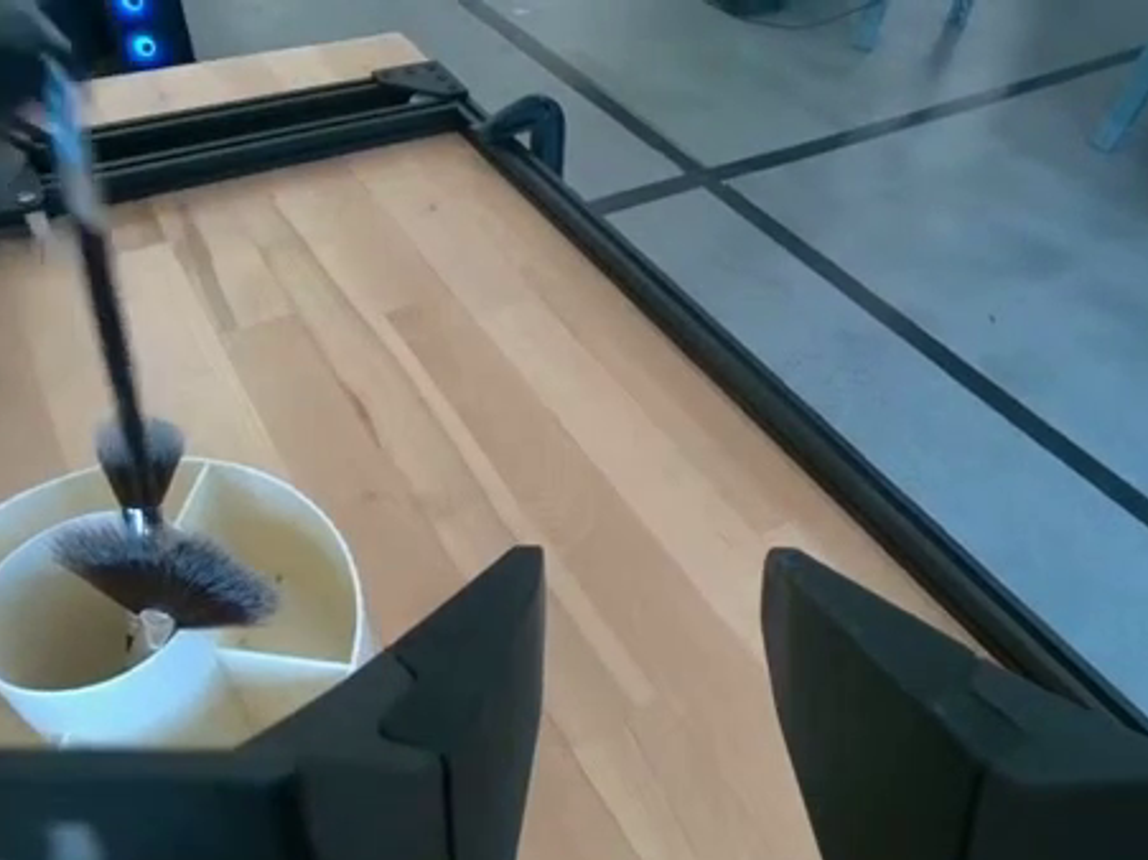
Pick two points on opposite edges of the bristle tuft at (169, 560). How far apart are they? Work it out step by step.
Physical size ≈ 2.3 cm
Opposite edges: (153, 607), (179, 532)
Apparent size = sqrt((179 - 153)^2 + (607 - 532)^2) = 79 px
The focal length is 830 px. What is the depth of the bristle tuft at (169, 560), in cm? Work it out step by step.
Depth = focal length * physical size / apparent size = 830 * 2.3 / 79 = 24.2 cm
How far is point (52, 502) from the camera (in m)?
0.31
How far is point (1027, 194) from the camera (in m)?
2.45
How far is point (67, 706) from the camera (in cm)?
23.1
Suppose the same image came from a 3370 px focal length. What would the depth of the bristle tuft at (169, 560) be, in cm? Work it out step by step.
Depth = focal length * physical size / apparent size = 3370 * 2.3 / 79 = 98.1 cm
